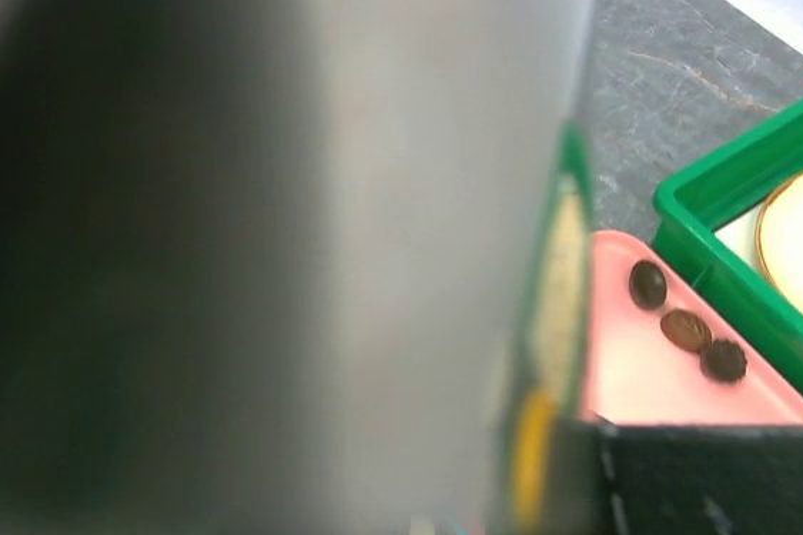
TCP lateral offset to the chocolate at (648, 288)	Right: 14 centimeters.
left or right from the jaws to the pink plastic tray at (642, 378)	Right.
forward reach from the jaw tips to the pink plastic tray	9 centimeters.
